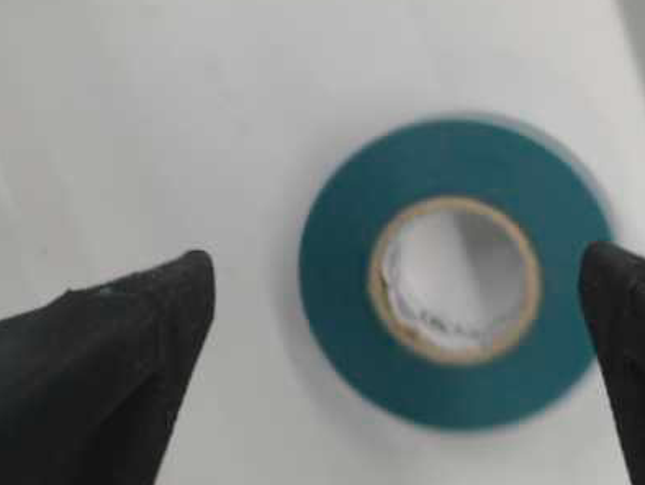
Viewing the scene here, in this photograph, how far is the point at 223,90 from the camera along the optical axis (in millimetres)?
250

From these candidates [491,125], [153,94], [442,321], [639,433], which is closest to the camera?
[639,433]

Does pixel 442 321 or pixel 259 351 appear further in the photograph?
pixel 259 351

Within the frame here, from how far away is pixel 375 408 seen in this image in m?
0.26

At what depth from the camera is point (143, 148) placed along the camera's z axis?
0.26 metres

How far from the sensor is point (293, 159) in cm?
24.9

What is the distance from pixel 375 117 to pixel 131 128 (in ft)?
0.20

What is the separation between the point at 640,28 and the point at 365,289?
0.08 m

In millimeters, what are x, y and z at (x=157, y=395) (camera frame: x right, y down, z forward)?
(-23, 21, 145)

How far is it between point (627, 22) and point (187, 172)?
110 millimetres

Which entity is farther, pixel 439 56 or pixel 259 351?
pixel 259 351

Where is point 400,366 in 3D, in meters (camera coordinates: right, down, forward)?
(0.017, 0.027, 0.230)

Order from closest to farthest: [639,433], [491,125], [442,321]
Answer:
1. [639,433]
2. [491,125]
3. [442,321]

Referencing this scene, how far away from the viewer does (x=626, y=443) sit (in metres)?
0.14

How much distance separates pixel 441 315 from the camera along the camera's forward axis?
234 mm

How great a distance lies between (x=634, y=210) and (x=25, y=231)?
152mm

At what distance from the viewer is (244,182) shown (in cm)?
25.4

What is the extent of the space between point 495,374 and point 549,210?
0.124ft

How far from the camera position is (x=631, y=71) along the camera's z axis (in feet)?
0.73

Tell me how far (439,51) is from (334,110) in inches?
1.11

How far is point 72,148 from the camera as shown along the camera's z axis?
264mm

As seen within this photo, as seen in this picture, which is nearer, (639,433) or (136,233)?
(639,433)

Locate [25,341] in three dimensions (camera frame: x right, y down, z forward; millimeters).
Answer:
(-33, 11, 119)
